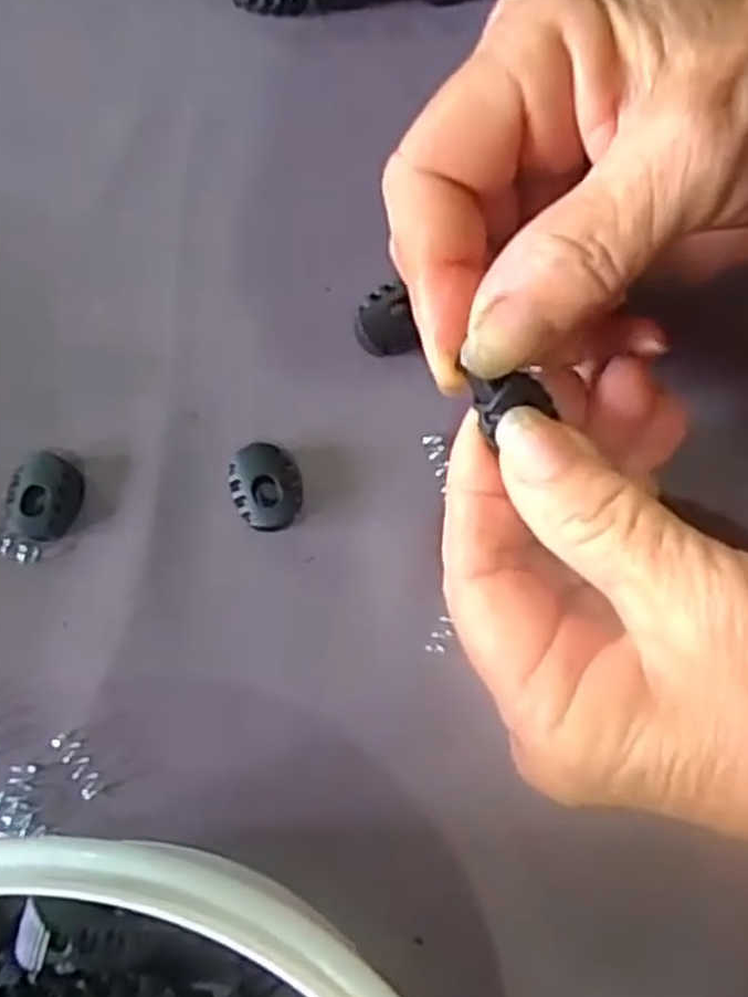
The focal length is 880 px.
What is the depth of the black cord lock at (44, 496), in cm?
22.3
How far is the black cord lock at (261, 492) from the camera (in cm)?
22.4
